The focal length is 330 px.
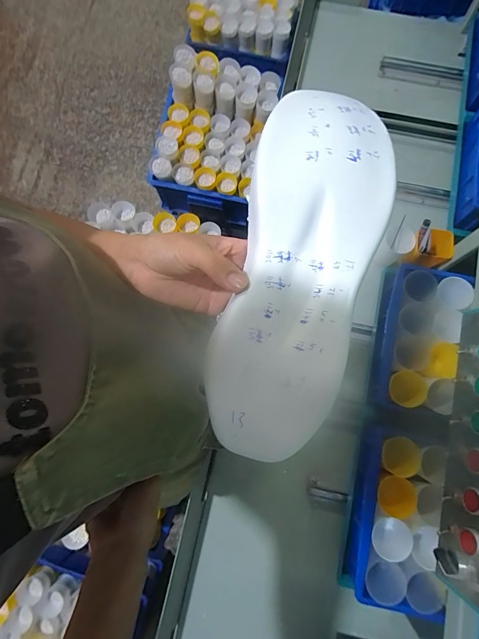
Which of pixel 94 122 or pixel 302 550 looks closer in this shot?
pixel 302 550

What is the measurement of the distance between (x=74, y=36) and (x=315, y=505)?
2.01m

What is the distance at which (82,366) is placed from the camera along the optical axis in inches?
9.31

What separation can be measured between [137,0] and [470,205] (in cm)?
176.8

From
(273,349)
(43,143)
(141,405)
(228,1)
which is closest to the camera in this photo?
(273,349)

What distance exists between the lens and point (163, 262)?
0.910 feet

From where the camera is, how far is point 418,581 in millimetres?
521

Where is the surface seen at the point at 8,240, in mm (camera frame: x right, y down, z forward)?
(-151, -52, 234)

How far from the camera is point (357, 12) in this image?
0.85m

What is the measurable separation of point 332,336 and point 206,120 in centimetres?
96.7

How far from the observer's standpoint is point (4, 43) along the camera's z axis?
150.3cm

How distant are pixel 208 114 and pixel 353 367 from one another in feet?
2.72

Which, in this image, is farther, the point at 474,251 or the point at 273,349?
the point at 474,251

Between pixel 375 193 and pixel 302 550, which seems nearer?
pixel 375 193

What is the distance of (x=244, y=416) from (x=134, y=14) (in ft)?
6.58

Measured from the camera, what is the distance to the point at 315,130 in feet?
0.86

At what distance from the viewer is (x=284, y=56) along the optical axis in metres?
1.13

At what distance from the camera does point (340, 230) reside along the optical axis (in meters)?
0.26

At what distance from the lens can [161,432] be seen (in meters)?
0.30

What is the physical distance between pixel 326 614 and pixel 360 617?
0.07 meters

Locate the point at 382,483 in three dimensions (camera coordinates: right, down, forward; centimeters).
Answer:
(25.2, 28.7, 56.0)

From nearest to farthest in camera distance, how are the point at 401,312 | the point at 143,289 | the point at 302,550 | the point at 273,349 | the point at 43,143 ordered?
the point at 273,349, the point at 143,289, the point at 401,312, the point at 302,550, the point at 43,143

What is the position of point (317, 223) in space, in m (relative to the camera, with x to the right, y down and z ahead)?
(0.063, -0.076, 0.259)
